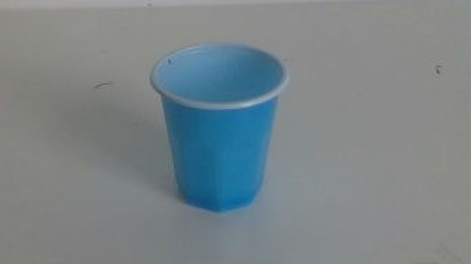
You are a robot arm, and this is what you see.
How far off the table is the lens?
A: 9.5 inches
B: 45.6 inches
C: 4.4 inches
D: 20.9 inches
A
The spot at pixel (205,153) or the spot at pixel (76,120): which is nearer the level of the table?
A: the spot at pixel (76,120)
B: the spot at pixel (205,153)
A
